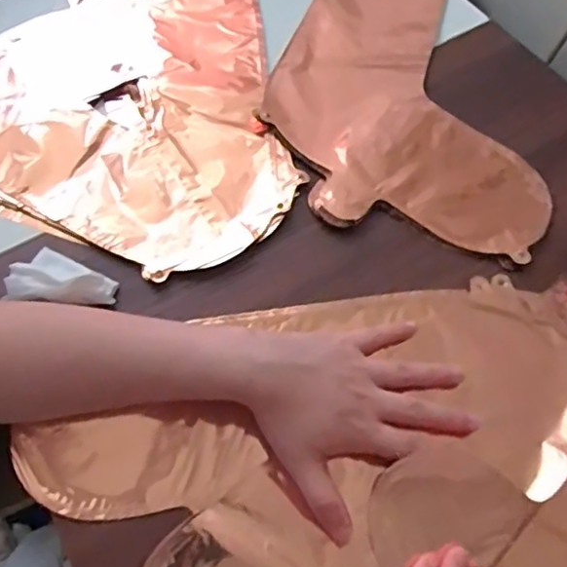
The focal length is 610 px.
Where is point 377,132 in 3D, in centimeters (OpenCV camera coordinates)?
(8.2, -13.5, 54.2)

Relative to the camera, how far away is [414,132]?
0.549 meters

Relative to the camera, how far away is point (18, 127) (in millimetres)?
490

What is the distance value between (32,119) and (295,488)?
0.362 meters

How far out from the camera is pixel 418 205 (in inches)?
20.25

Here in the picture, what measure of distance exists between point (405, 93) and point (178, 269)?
0.914ft

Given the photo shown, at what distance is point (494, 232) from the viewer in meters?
0.510

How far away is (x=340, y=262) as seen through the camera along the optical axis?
48.7 centimetres

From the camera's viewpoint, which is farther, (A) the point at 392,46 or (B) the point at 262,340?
(A) the point at 392,46

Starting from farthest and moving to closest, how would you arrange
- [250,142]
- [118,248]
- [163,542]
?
[250,142] → [118,248] → [163,542]

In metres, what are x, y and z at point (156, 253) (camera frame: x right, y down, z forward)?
(-0.098, -0.023, 0.458)

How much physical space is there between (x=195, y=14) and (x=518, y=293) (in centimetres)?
39.5

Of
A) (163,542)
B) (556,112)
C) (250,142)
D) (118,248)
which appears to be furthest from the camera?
(556,112)

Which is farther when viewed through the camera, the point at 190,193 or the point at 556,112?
the point at 556,112

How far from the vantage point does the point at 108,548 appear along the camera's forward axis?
37.9 centimetres

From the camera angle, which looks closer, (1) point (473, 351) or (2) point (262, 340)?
(2) point (262, 340)

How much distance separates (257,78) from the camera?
55.3 cm

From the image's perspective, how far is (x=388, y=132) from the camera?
1.785ft

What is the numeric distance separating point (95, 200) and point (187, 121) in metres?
0.113

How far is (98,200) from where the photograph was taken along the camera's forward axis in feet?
1.553

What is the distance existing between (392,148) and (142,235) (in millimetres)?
230

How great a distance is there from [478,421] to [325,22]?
0.391m

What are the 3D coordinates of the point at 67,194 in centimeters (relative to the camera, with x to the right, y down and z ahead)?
(-17.6, -7.3, 47.4)
